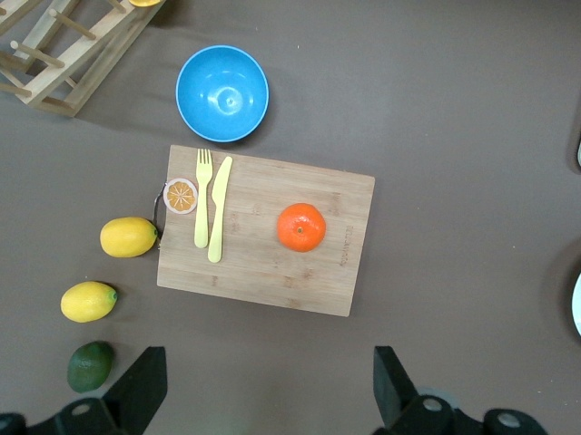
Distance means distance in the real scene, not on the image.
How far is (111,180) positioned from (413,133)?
496 mm

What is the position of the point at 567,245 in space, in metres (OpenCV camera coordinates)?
(0.454, 0.039, 0.576)

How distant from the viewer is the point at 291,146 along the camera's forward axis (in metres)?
0.564

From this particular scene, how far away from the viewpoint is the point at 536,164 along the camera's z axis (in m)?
0.559

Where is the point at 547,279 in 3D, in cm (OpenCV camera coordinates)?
(42.7, 9.8, 58.5)

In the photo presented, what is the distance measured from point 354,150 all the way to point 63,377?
65.1 cm

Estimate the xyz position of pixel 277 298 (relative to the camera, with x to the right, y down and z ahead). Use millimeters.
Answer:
(-27, 129, 589)

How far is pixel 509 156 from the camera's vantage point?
558mm

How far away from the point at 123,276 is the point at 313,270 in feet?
1.070

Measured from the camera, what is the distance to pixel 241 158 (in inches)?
21.89

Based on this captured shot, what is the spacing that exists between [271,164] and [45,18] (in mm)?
411

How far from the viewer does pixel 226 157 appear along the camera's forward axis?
1.822 feet

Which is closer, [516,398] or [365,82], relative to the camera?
[365,82]

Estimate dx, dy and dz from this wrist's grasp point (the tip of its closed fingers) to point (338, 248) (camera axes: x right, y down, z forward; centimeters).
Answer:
(8.3, -1.8, 41.0)

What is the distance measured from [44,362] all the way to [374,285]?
0.602 meters

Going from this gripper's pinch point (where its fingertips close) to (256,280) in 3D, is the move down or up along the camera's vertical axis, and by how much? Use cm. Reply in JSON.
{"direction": "down", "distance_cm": 3.6}

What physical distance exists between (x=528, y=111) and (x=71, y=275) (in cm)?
80.1

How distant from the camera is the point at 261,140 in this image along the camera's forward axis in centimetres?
56.4

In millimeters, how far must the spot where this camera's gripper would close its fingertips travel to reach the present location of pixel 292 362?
488

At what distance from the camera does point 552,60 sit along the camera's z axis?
53.6cm

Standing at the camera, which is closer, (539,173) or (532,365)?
(539,173)

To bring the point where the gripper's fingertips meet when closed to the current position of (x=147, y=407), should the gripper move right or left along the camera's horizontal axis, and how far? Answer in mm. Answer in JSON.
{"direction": "left", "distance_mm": 44}

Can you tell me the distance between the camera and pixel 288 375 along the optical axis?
61.9cm

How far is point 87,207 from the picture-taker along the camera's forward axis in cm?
58.3
